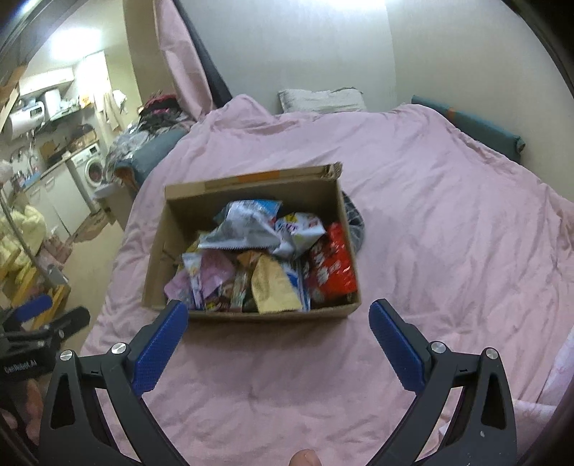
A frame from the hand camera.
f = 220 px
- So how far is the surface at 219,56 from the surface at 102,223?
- Roughly 1956 mm.
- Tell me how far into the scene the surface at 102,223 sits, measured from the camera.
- That's 1796 mm.
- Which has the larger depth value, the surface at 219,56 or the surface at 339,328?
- The surface at 219,56, by depth.
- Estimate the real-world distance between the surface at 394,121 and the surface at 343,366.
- Roughly 1137 mm.
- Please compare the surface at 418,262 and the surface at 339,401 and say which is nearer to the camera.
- the surface at 339,401
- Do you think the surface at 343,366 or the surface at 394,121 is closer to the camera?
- The surface at 343,366 is nearer.
